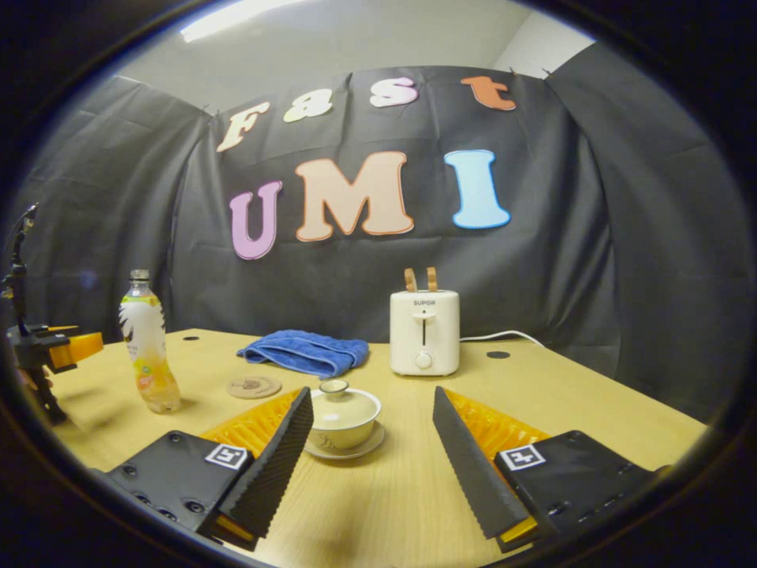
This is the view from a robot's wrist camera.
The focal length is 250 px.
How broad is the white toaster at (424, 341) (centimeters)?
Approximately 13.7 cm.

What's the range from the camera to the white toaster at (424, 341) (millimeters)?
Roughly 470 mm from the viewpoint.

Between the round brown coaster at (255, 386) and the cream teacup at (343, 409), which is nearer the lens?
Closer: the cream teacup

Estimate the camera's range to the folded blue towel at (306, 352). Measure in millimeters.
I'd estimate 535 mm.

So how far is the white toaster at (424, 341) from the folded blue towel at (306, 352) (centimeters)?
~26.4 cm

